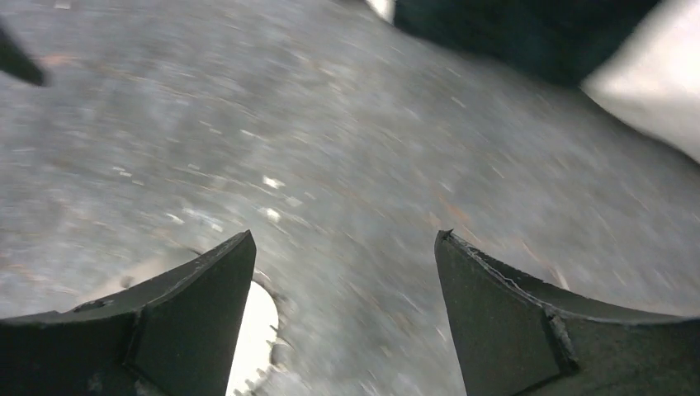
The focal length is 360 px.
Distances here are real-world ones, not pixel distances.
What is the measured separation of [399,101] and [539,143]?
109 millimetres

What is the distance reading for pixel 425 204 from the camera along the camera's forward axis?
0.26m

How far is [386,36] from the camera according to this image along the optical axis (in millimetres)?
293

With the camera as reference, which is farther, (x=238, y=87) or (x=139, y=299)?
(x=238, y=87)

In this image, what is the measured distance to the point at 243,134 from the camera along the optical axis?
0.28 metres

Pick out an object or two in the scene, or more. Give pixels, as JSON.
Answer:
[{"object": "keyring", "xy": [252, 330]}]

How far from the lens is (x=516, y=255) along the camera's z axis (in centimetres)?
24.4

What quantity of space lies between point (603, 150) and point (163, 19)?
373mm

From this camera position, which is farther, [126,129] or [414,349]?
[126,129]

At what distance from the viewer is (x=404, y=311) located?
0.786ft

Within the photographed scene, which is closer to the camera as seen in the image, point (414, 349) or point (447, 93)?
point (414, 349)

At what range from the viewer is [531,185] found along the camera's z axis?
255 millimetres

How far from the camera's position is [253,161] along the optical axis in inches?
10.74

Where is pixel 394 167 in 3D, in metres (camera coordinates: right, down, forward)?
(0.034, -0.024, 0.265)

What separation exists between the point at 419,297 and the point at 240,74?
0.732 ft

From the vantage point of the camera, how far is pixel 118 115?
0.951 ft

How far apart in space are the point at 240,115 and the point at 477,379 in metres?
0.25

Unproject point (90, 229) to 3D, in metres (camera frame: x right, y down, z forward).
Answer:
(-0.195, 0.023, 0.267)
